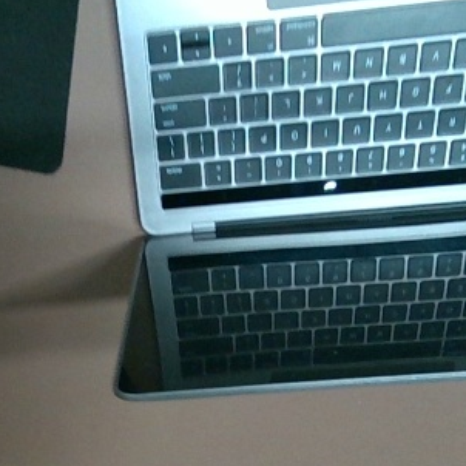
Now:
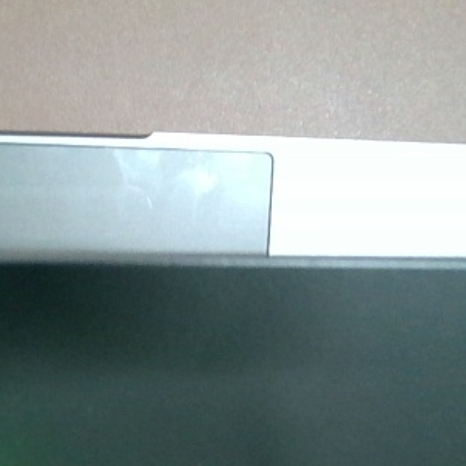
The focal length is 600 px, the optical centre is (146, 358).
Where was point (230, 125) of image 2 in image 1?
out of view
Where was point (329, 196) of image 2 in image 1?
out of view
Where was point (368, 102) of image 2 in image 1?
out of view
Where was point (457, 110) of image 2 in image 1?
out of view
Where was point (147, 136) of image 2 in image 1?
out of view
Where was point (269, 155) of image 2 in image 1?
out of view
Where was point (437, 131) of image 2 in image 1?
out of view
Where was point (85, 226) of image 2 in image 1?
out of view
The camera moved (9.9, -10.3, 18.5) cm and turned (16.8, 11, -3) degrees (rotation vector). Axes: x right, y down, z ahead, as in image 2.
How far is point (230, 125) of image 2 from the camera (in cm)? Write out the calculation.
Same point in image 1: out of view, so can't triangulate
Estimated depth ~ 19.7 cm
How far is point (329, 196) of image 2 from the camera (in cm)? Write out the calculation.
Same point in image 1: out of view, so can't triangulate
Estimated depth ~ 20.2 cm
